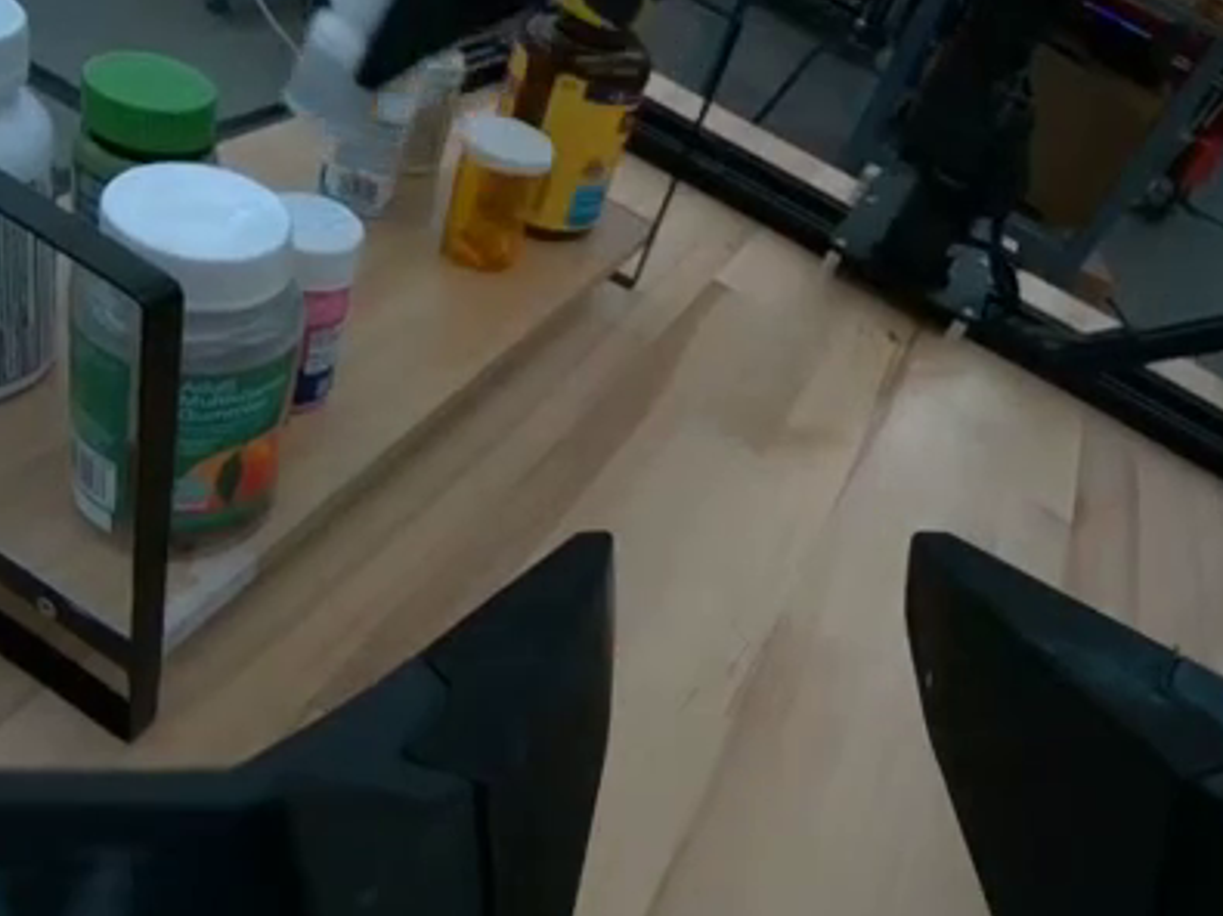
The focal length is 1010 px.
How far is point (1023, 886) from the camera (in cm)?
8.1
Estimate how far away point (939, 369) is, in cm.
71.9
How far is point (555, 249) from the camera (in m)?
0.561
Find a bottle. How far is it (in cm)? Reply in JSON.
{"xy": [583, 66], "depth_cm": 50.2}
